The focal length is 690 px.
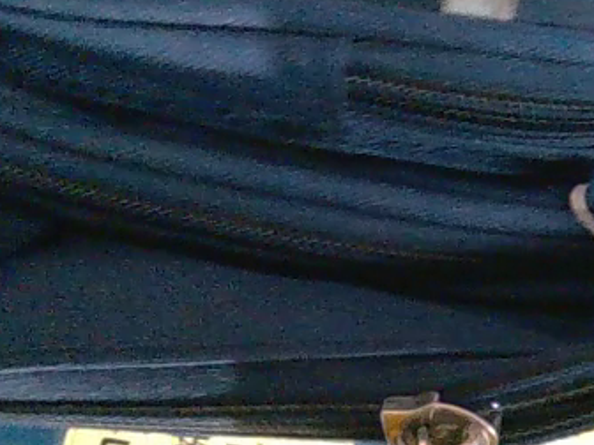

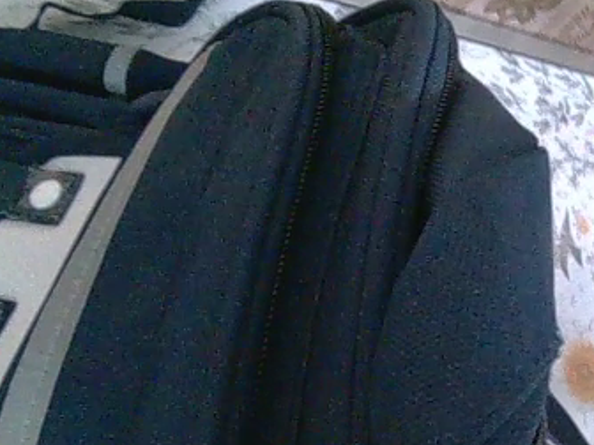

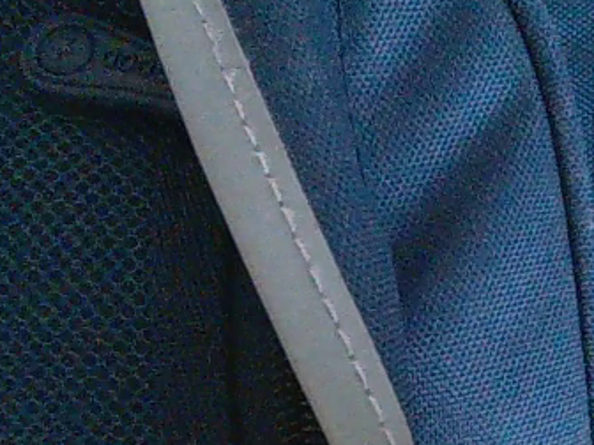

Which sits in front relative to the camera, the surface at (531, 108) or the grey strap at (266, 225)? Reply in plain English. The grey strap at (266, 225), it seems.
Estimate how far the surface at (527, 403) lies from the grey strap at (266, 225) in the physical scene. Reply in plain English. Somewhere around 4.7 cm.
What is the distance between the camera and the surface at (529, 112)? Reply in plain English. It's about 9.9 cm away.
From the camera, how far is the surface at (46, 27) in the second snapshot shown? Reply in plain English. Close to 45.4 cm.
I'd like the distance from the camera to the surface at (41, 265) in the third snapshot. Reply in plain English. That's 8.3 cm.
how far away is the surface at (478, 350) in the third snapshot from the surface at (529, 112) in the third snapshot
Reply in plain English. Somewhere around 3.7 cm.
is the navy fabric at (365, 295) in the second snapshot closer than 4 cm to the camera no
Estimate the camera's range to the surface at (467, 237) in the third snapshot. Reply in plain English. Depth: 9.2 cm.
